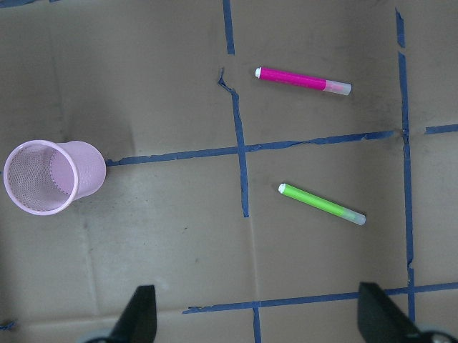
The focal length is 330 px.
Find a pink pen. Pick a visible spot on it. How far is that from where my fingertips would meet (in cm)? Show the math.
Where the fingertips would meet: at (255, 293), depth ≈ 16.0 cm
Pink pen: at (262, 73), depth ≈ 45.9 cm
Ahead = object depth − fingertip depth = 45.9 − 16.0 = 29.9 cm
Right of the fingertips ≈ 3.1 cm
Down from the fingertips ≈ -19.3 cm
Distance = √(ahead² + right² + down²) = √(29.9² + 3.1² + (-19.3)²) = 35.7 cm
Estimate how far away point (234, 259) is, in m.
0.499
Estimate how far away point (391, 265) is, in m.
0.498
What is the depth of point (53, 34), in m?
0.463
